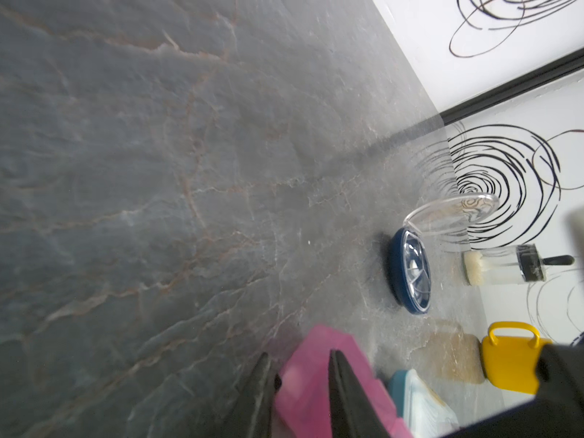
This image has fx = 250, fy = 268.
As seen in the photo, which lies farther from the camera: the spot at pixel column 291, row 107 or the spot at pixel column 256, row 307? the spot at pixel column 291, row 107
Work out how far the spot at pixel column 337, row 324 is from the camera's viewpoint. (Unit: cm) ~14.5 cm
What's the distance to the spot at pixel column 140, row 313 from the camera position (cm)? ~7.6 cm
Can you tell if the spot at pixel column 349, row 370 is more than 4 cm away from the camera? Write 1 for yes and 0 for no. 1
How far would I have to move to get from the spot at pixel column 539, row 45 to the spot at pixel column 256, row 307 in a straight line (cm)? ~75.5 cm
